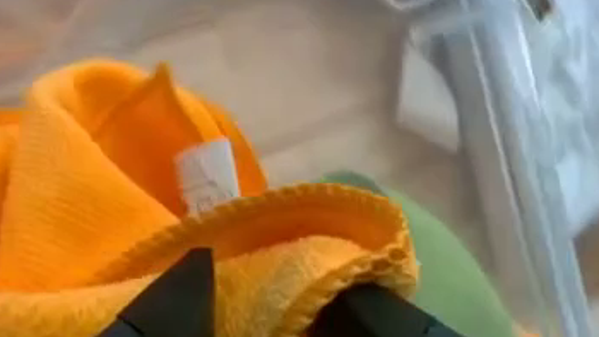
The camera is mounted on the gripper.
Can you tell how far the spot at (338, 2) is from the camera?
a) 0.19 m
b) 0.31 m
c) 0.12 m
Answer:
b)
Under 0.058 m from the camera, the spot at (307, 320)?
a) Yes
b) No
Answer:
b)
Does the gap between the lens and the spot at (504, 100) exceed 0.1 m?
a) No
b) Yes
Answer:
b)
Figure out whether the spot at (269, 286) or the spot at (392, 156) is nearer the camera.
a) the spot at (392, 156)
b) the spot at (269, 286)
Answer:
b)
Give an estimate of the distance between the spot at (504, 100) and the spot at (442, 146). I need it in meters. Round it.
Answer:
0.04 m
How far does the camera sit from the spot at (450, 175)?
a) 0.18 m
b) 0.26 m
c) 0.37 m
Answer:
c)
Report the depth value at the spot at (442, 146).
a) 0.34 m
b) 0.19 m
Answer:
a)
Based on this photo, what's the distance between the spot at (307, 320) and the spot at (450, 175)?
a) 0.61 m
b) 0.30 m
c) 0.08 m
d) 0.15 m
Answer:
b)
